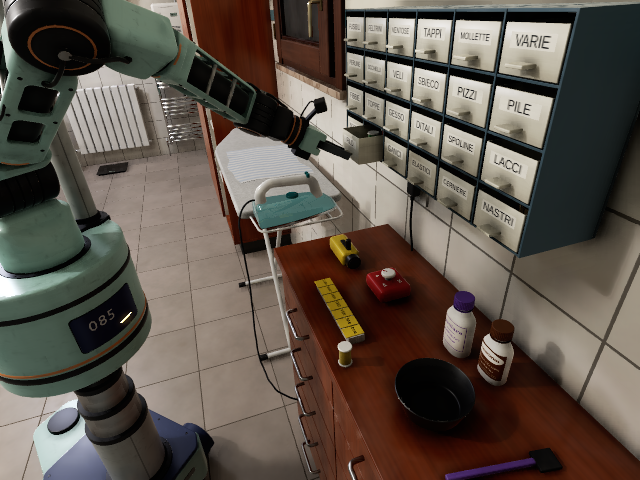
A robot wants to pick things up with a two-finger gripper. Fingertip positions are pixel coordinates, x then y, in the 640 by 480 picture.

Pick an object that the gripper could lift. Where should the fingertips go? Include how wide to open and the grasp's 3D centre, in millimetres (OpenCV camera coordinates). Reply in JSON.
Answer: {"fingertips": [[426, 413], [426, 445]], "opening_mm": 56, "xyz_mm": [169, 300, 637]}

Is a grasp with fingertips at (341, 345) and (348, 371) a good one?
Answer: Yes

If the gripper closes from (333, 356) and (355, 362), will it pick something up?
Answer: Yes

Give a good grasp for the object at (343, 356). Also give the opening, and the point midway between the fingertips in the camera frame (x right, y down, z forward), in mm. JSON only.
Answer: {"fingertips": [[333, 357], [356, 357]], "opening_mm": 45, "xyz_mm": [49, 229, 780]}

